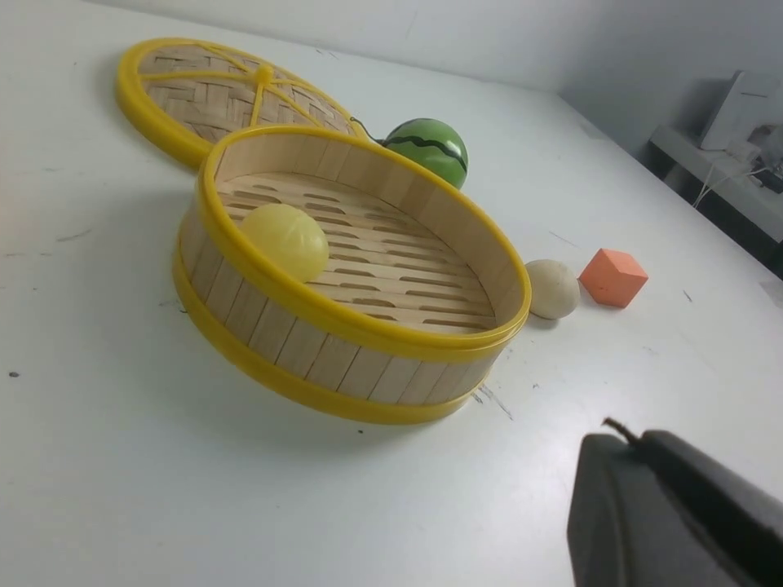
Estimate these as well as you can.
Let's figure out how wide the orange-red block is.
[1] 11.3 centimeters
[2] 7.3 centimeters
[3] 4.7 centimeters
[3] 4.7 centimeters

